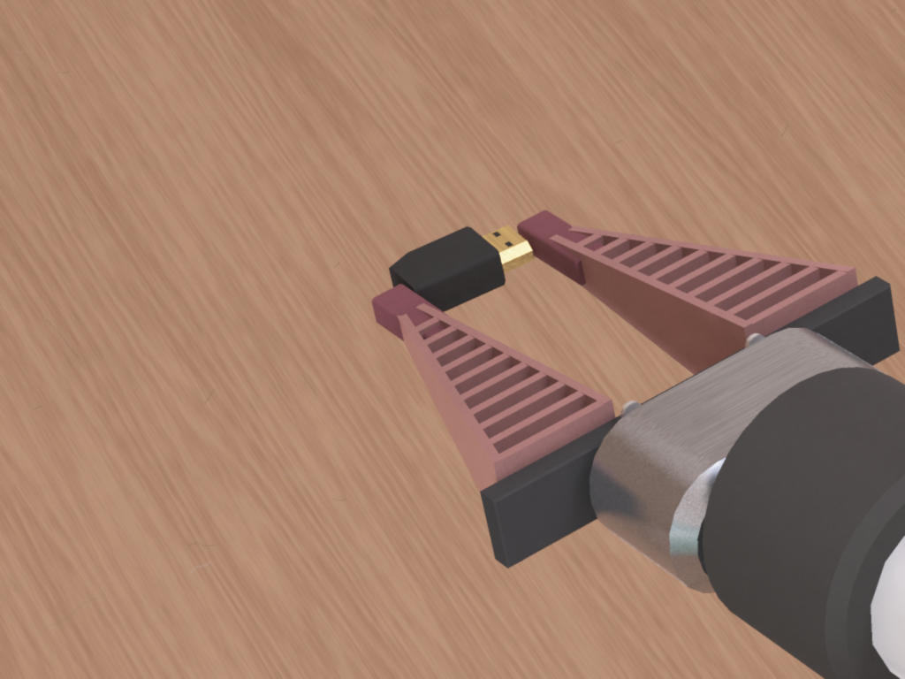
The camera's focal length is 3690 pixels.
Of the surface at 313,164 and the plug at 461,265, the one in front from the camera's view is the plug at 461,265.
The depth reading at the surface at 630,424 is 79.0 centimeters.
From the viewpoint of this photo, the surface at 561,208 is 134.5 centimeters away.
